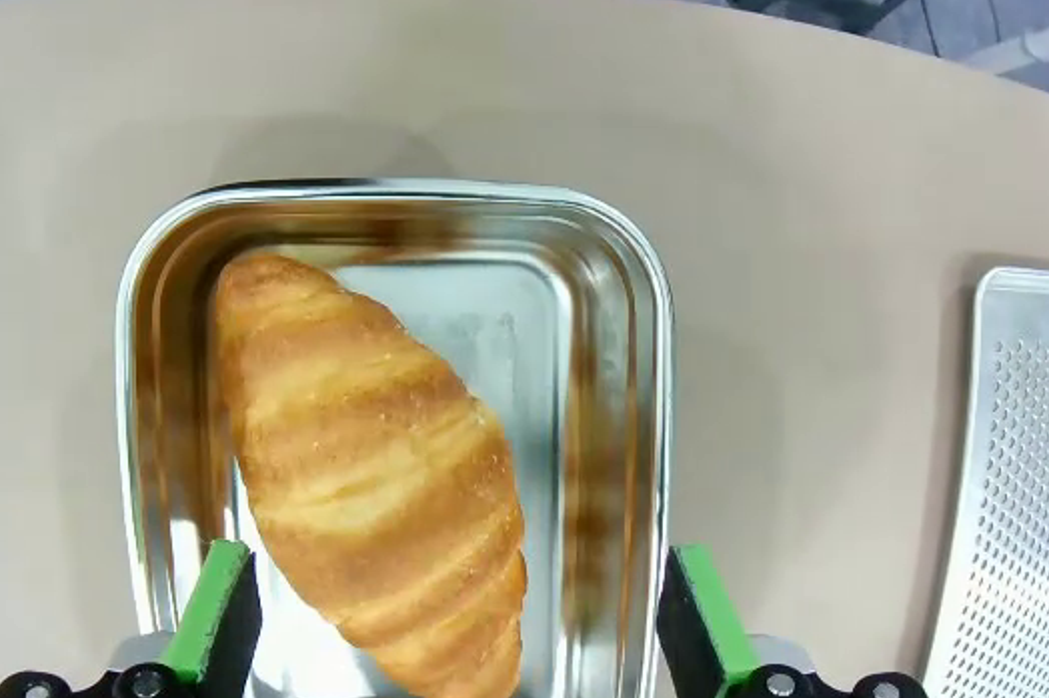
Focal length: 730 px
To head to the golden croissant-shaped bread, should the perforated metal tray at (x=1021, y=651) move down or up in the image?
Up.
Tell me whether the golden croissant-shaped bread has to head closer to the camera or farther from the camera to reach the perforated metal tray at (x=1021, y=651).
Farther.
which way would the perforated metal tray at (x=1021, y=651) have to go, left or right, to be in the middle of the frame horizontally?
Left.
